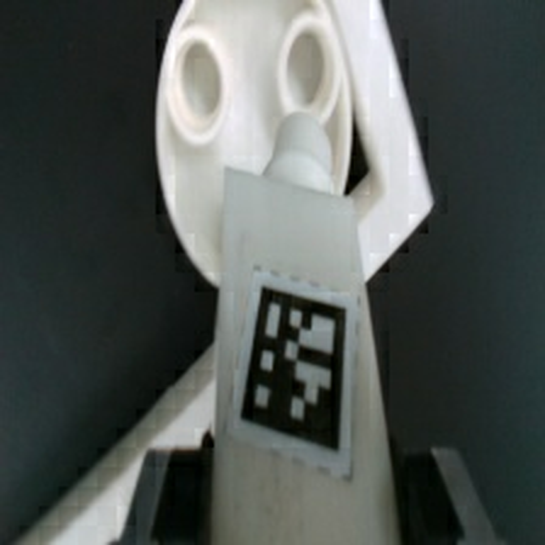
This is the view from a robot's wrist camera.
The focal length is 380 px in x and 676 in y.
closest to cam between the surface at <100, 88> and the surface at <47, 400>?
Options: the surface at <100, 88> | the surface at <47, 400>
the surface at <100, 88>
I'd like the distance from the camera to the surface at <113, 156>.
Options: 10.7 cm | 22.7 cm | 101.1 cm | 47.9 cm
22.7 cm
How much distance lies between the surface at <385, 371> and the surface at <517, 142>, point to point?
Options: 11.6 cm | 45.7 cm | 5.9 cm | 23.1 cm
11.6 cm
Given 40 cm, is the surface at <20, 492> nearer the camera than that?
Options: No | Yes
Yes
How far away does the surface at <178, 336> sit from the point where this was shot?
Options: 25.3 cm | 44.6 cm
25.3 cm
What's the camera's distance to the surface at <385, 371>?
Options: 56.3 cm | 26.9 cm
26.9 cm
